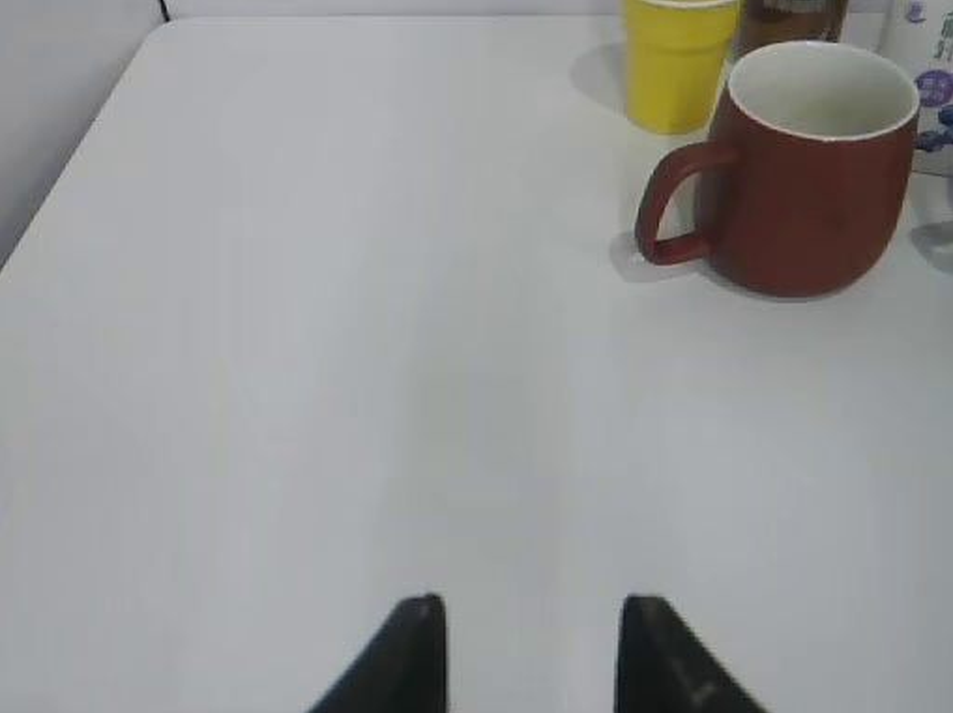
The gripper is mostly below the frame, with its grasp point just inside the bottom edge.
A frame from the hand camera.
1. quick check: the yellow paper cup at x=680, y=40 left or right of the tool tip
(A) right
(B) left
A
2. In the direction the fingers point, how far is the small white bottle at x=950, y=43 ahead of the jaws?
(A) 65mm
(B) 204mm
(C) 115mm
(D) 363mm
D
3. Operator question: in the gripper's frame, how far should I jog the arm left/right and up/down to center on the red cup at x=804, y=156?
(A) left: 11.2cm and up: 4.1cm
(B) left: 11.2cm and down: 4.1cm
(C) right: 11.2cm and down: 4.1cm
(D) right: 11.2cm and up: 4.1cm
D
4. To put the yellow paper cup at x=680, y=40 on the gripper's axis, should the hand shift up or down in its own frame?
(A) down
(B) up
B
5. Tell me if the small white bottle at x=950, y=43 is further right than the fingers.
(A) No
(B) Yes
B
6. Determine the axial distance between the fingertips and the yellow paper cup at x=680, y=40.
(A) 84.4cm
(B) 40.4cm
B
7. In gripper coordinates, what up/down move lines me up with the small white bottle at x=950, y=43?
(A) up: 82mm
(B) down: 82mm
A
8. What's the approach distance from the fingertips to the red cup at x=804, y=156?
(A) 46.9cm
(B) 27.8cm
B
